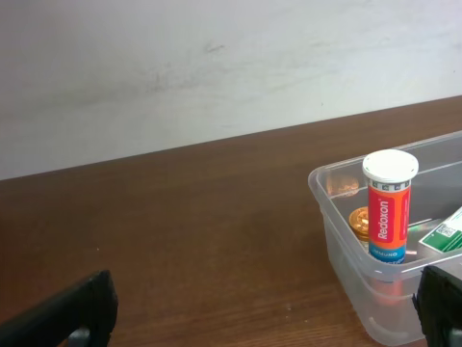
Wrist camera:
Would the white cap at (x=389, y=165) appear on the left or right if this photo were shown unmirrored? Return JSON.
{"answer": "right"}
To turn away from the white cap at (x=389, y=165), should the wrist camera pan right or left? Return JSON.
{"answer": "left"}
